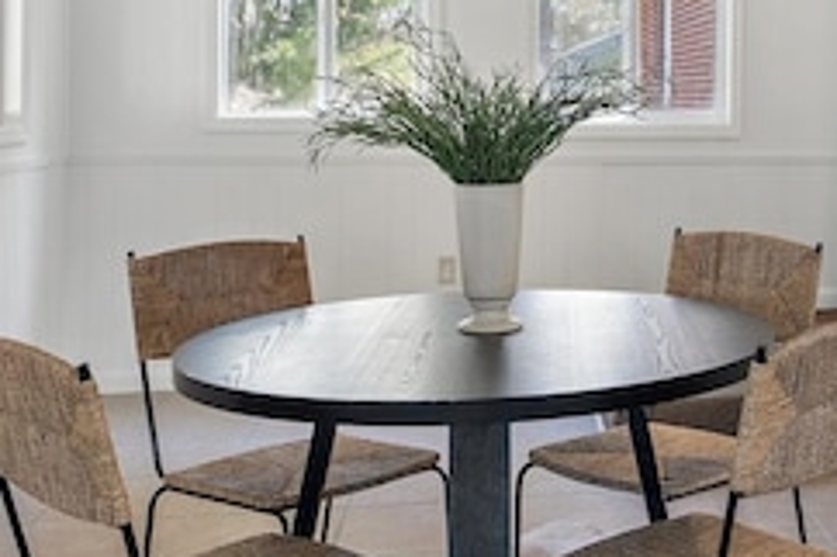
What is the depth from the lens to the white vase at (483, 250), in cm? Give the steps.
Edge pixels: (488, 184), (488, 335)
True size across the line of sight ≈ 29.0 cm
Apparent size = 335 − 184 = 151 px
Focal length ≈ 1290 px
Distance = focal length × true size ÷ apparent size = 1290 × 29.0 ÷ 151 = 247.7 cm
